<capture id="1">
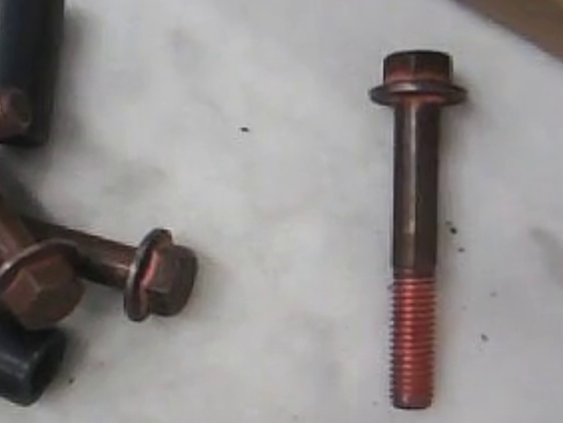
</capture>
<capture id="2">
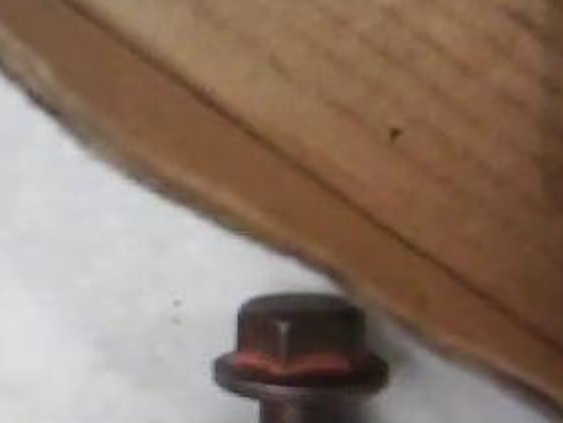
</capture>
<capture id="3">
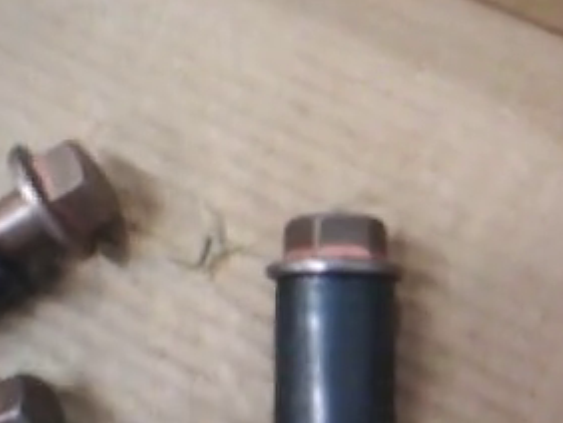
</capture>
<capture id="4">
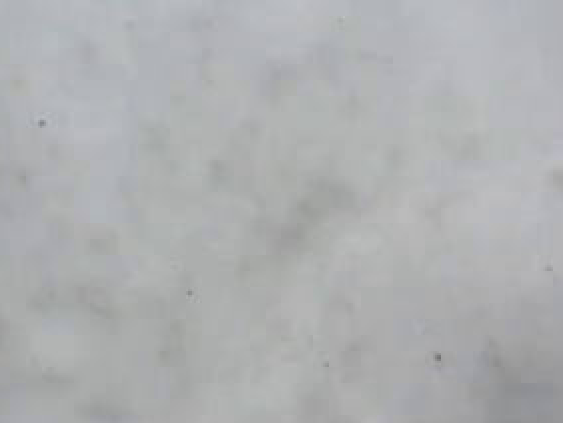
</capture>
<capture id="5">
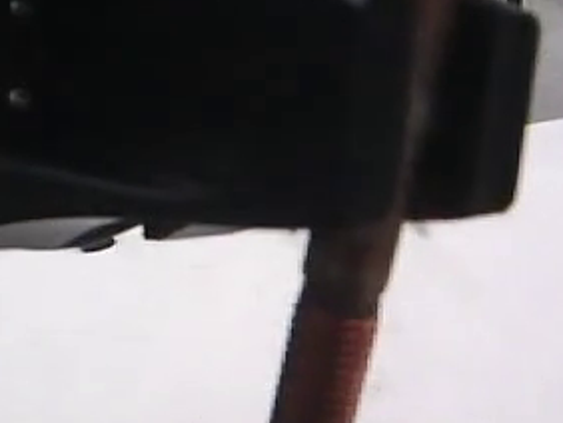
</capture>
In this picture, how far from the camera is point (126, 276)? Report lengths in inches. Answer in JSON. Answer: {"result_in": 23.3}
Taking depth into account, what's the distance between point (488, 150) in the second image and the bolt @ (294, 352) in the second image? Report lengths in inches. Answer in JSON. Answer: {"result_in": 1.4}
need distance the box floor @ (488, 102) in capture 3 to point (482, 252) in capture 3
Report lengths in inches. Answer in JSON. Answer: {"result_in": 1.0}
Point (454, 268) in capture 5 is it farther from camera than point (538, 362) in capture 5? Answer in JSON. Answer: {"result": true}
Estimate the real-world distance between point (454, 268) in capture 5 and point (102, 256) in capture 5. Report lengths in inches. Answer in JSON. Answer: {"result_in": 8.6}
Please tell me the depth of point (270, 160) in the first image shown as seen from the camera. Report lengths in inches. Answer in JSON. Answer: {"result_in": 8.5}
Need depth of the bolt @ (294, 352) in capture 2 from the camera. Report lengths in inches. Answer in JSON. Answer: {"result_in": 4.3}
